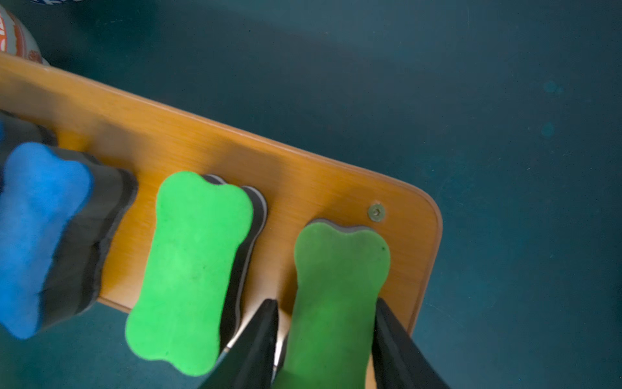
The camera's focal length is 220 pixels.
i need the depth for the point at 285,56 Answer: It's 25.6 cm away.
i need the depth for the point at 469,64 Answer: It's 24.5 cm away.
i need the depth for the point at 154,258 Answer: It's 8.6 cm away.
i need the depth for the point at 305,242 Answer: It's 8.5 cm away.
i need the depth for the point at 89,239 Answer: It's 9.9 cm away.
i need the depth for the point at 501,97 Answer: It's 24.2 cm away.
